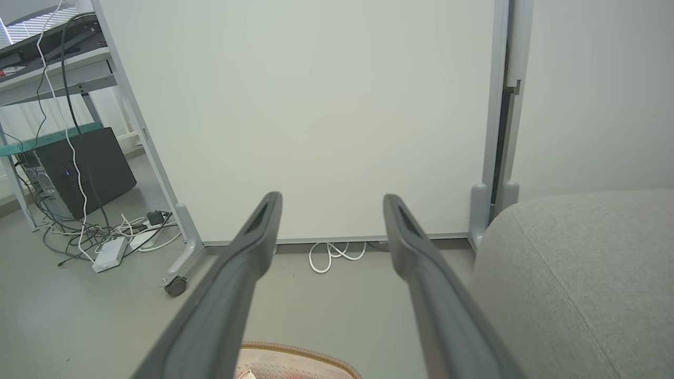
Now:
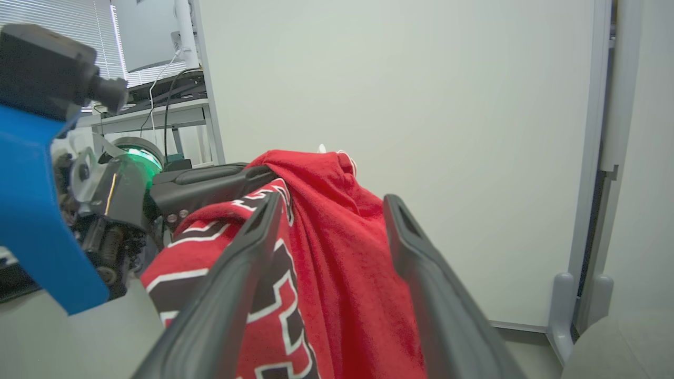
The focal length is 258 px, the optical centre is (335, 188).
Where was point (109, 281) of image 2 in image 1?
moved
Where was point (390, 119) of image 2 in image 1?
[313, 50]
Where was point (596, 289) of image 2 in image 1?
[505, 195]
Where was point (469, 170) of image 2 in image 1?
[393, 98]
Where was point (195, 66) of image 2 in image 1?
[87, 10]
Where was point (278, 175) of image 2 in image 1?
moved
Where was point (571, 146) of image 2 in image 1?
[480, 65]
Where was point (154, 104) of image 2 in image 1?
[46, 62]
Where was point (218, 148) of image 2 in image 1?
[132, 103]
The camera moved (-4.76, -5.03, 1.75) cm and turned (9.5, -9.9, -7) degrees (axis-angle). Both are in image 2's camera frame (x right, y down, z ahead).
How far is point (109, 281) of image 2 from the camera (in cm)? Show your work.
In image 1: it moved, so can't triangulate
Depth ~ 11.0 cm
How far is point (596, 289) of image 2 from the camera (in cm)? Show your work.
In image 1: (505, 195)
Lens distortion: too large to triangulate
Depth ~ 57.3 cm
